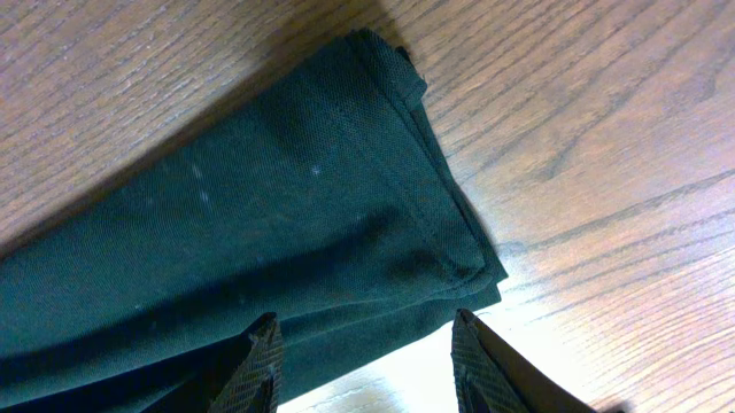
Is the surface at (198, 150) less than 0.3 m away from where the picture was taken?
Yep
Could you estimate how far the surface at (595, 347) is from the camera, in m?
Approx. 0.231 m
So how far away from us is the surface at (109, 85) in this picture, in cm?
Approx. 13.7 cm
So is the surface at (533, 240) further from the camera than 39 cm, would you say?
Nope
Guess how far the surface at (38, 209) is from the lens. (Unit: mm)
Approx. 154 mm
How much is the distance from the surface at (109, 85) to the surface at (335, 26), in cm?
Approx. 8.6 cm
